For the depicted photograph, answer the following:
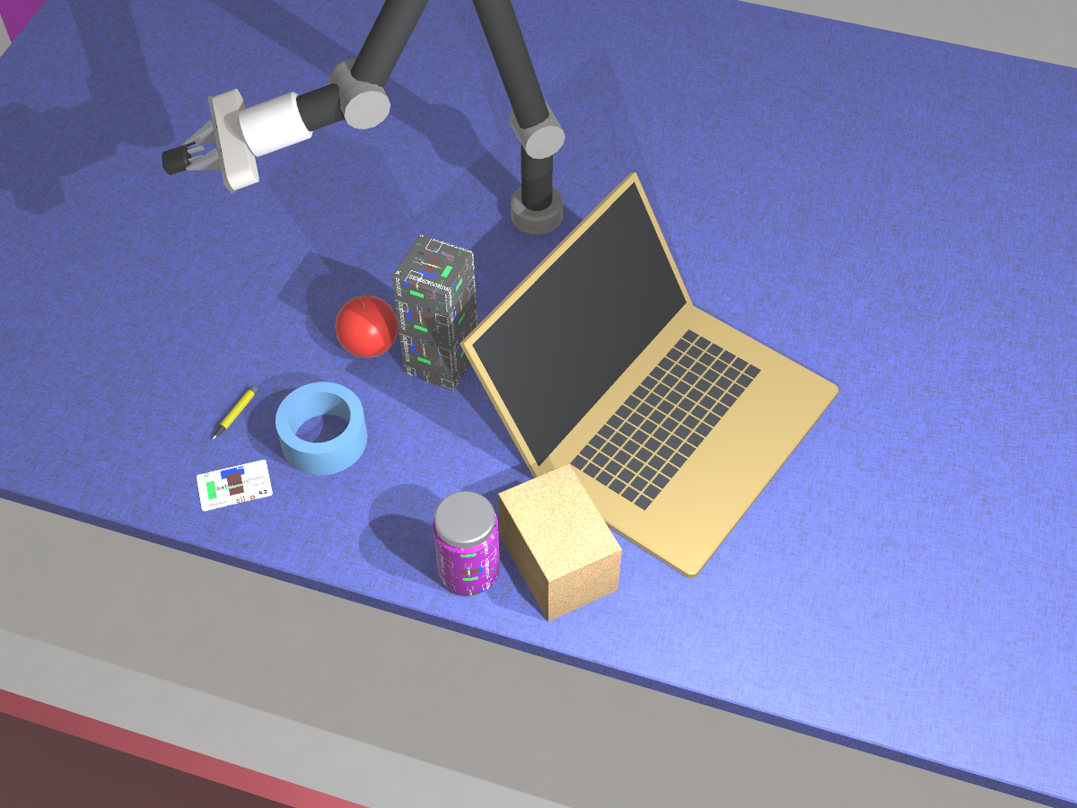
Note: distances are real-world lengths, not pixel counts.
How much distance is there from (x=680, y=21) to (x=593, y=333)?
72.5cm

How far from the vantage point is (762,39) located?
85.81 inches

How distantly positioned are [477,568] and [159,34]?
3.684 ft

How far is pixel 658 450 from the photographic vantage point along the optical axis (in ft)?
5.626

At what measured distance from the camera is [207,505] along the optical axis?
168.2 cm

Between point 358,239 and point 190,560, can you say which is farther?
point 190,560

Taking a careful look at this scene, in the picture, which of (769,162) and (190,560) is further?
(190,560)

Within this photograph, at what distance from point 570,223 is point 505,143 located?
0.606 feet

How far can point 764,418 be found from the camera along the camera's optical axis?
5.716 ft

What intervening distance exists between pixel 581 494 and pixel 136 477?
0.556 meters

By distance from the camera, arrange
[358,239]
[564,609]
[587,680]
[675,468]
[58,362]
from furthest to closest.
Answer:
[587,680] → [358,239] → [58,362] → [675,468] → [564,609]

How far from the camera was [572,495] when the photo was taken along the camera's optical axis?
157.7 cm

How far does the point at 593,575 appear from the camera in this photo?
155.3cm

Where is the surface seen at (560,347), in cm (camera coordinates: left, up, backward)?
(-2.7, 6.8, -168.9)

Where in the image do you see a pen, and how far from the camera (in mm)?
(236,410), 1752 mm

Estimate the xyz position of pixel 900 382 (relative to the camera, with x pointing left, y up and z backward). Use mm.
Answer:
(-466, 28, -1791)

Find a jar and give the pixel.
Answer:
(467, 543)

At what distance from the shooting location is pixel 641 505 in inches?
65.65

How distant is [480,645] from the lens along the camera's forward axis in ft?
8.042
